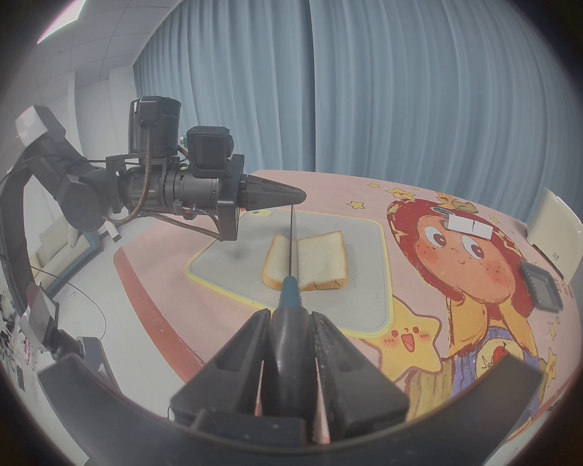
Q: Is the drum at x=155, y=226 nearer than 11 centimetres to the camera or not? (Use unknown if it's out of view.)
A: unknown
